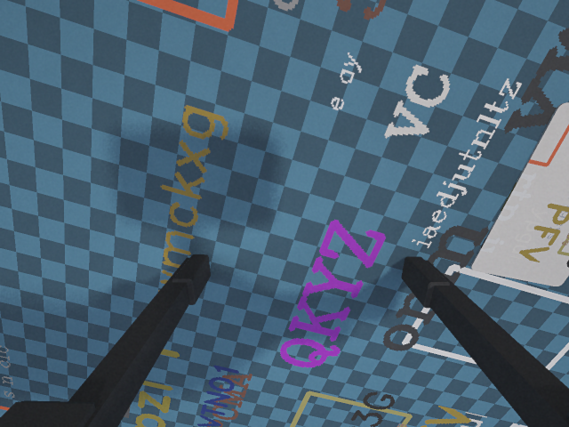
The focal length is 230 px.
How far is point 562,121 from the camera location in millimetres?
104

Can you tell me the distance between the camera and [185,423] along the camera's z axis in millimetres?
180

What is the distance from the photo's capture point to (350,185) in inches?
4.56

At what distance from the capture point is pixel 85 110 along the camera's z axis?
0.350ft

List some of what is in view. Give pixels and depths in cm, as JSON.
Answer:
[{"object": "card", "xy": [534, 214], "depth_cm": 11.8}]

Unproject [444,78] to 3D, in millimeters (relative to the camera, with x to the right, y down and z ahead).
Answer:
(68, -57, 100)

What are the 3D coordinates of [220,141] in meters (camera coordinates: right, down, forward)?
(-0.030, -0.034, 0.110)

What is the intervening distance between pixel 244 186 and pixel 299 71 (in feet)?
0.18

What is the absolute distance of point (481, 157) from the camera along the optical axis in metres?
0.11

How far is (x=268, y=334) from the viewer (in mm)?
149

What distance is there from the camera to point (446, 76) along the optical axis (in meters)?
0.10

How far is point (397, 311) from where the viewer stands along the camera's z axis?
141 millimetres
